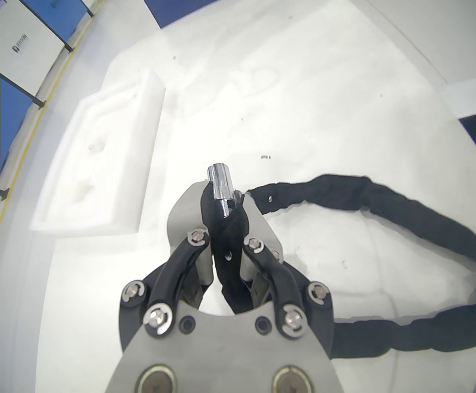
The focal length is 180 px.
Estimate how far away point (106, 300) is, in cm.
22.6
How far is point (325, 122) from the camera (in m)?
0.213
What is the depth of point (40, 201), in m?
0.284
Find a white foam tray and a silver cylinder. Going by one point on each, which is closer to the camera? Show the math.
White foam tray: pixel (93, 191), depth ≈ 26.5 cm
Silver cylinder: pixel (218, 172), depth ≈ 13.0 cm
Compare the depths: 13.0 < 26.5
Closer: silver cylinder
